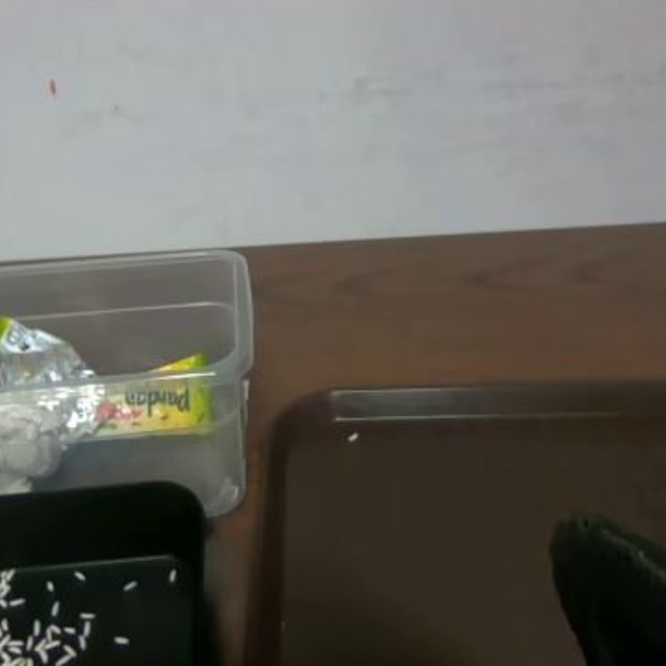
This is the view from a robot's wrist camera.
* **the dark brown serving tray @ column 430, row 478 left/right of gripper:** Right.
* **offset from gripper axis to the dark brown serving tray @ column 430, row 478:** Right: 88 mm, down: 142 mm.
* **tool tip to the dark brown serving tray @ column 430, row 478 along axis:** 187 mm.
